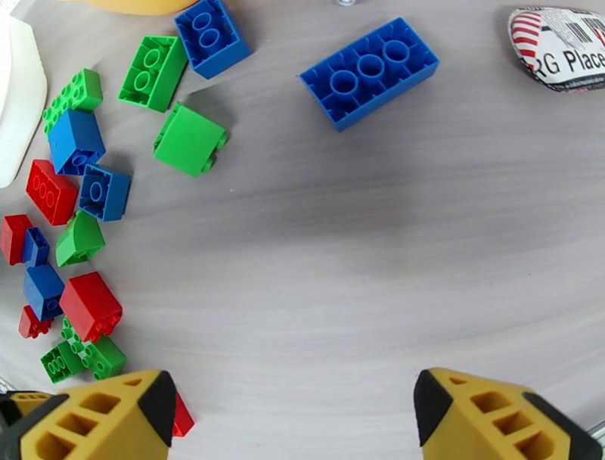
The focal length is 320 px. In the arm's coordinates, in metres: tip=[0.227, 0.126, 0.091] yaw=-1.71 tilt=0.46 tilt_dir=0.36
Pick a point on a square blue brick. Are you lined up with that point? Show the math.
Square blue brick: pixel (373, 70)
Going straight down, the gripper lands at: (340, 313)
Gap right in the image ≈ 0.020 m
Gap up in the image ≈ 0.125 m
Image right, in the arm's axes = (cos(yaw), sin(yaw)) = (cos(-1.71), sin(-1.71)) = (-0.139, -0.990)
Image up, in the arm's axes = (-sin(yaw), cos(yaw)) = (0.990, -0.139)
Move = gap right × image right + gap up × image up = 0.020 × (-0.139, -0.990) + 0.125 × (0.990, -0.139) = (0.121, -0.037) m
Target = tip + move = (0.227, 0.126) + (0.121, -0.037) = (0.348, 0.089) m
Distance to move = √(0.121² + (-0.037)²) = 0.127 m
Lined up (within 0.02 m)? 0.127 ≥ 0.02, so no
